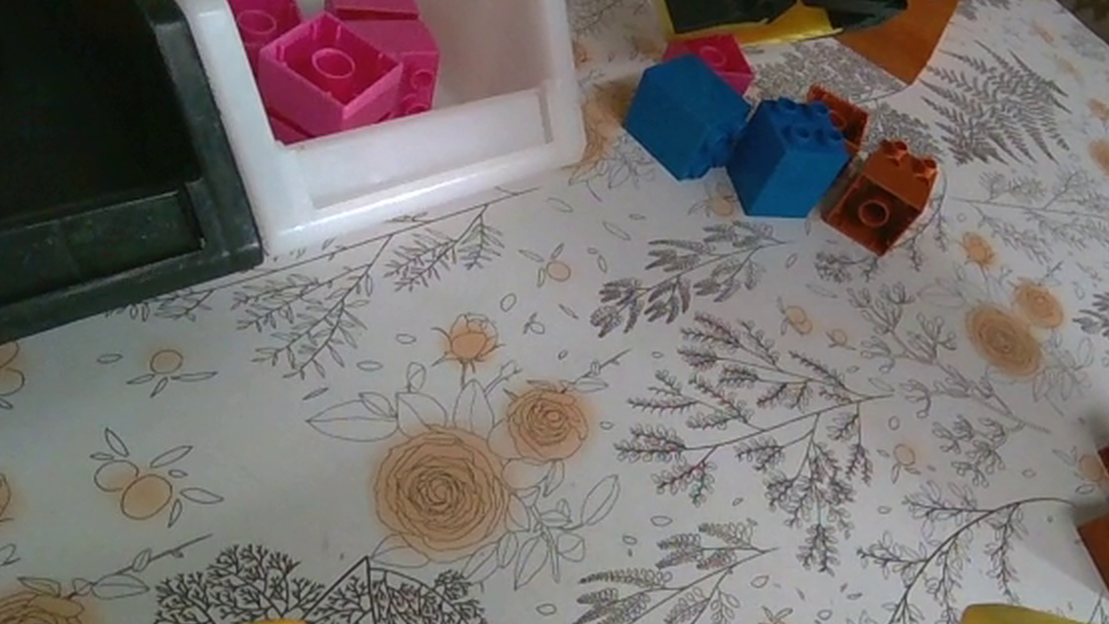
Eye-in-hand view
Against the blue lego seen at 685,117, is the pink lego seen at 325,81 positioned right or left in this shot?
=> left
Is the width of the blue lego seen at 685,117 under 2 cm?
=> no
